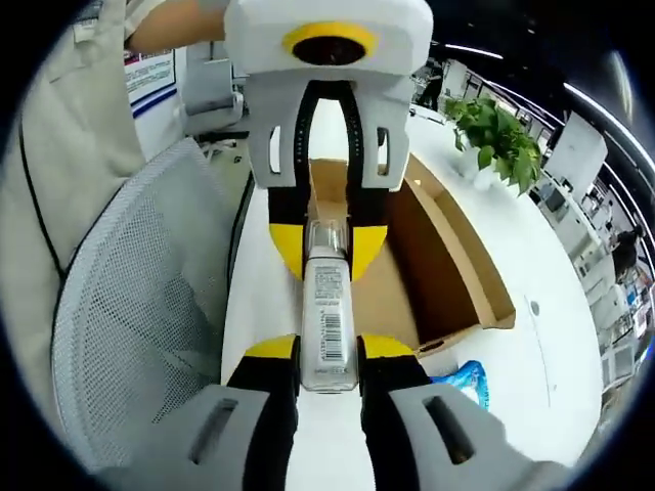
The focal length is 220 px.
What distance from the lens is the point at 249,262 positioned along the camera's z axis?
286 mm

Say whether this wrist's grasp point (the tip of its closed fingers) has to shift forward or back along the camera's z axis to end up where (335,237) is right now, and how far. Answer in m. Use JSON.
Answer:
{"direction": "forward", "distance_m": 0.025}

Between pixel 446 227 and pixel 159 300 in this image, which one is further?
pixel 446 227

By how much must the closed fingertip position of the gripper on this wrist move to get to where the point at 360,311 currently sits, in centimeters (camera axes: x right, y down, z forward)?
(2.9, 3.3, 13.4)

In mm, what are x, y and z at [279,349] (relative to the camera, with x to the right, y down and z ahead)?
(-23, 50, 90)

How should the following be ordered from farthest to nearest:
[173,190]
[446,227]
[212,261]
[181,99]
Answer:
[181,99], [446,227], [212,261], [173,190]

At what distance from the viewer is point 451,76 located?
4.064 meters

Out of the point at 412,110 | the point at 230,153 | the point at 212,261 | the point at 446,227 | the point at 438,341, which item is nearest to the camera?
the point at 438,341

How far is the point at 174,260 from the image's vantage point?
8.27 inches

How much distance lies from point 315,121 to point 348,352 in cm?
75.9

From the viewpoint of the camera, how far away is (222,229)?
0.301m

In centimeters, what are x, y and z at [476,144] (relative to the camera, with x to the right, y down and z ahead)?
(42.5, -28.0, 46.7)

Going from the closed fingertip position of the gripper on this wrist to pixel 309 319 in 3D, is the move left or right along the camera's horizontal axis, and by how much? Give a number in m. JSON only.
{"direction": "left", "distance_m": 0.021}

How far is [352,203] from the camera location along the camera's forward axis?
11.7 centimetres

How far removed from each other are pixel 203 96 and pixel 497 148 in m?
2.127

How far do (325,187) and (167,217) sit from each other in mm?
251

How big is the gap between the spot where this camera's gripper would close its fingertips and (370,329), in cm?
13.7

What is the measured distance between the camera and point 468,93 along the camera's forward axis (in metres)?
4.187

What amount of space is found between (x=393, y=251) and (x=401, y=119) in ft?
0.854

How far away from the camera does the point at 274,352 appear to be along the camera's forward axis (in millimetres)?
87

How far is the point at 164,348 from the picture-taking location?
0.166 m

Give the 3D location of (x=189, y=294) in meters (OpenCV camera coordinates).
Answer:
(-0.177, 0.067, 0.228)

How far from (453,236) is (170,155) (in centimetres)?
47.0

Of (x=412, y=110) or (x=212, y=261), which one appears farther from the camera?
(x=412, y=110)

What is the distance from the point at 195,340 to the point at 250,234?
17.7cm

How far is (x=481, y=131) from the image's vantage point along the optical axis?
0.427 m

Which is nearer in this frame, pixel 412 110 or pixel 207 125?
pixel 412 110
